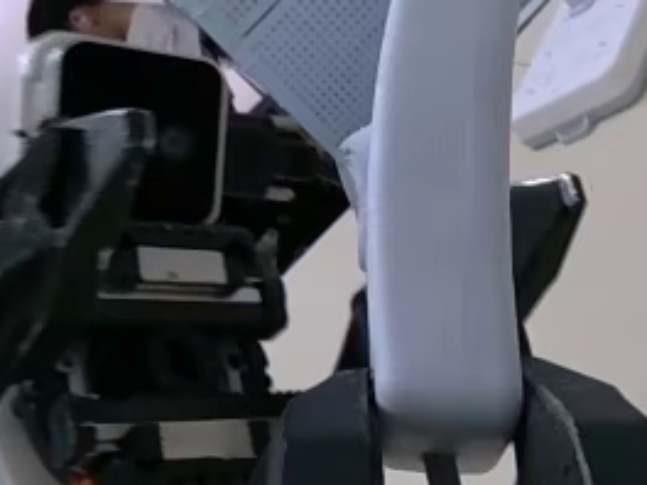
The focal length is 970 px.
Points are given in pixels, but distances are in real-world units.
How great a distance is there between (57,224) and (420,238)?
0.086 meters

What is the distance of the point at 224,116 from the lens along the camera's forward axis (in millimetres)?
227

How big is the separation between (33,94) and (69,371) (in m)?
0.065

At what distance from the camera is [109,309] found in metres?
0.188

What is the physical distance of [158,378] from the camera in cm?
19.6

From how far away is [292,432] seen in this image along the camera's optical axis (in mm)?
78

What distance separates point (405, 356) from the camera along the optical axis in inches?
3.51

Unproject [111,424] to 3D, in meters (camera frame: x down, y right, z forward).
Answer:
(0.035, -0.040, 0.184)

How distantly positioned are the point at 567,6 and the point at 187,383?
524 millimetres

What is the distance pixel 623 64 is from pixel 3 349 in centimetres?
43.6

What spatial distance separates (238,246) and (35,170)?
0.062 metres

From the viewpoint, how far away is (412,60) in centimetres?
10.4

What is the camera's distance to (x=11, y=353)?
182 millimetres

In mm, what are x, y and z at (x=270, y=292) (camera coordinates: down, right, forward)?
(11, -12, 215)

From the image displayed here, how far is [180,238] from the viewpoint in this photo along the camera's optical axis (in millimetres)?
207

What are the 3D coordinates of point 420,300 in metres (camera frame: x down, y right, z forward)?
(0.006, 0.009, 0.092)

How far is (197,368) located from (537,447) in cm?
12.6

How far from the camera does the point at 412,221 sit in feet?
0.313
